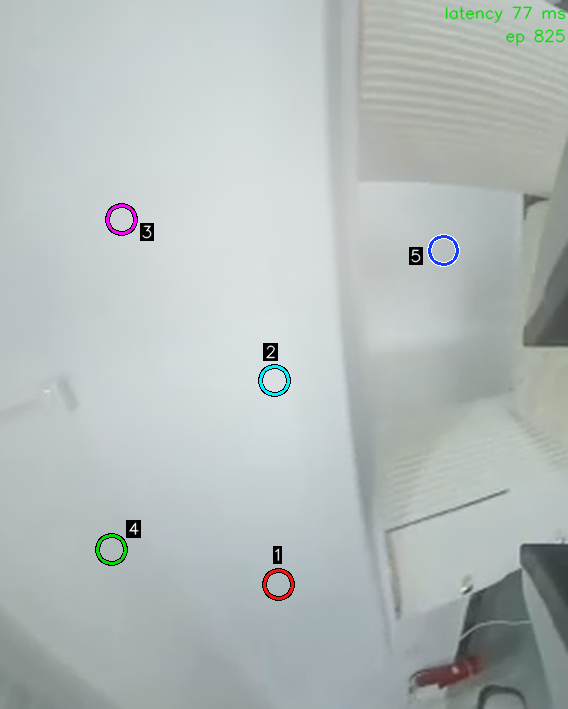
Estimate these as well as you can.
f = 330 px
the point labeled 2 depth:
82.5 cm
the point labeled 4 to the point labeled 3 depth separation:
16.5 cm
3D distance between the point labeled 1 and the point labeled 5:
117.0 cm
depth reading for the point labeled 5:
77.5 cm
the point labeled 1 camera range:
99.1 cm
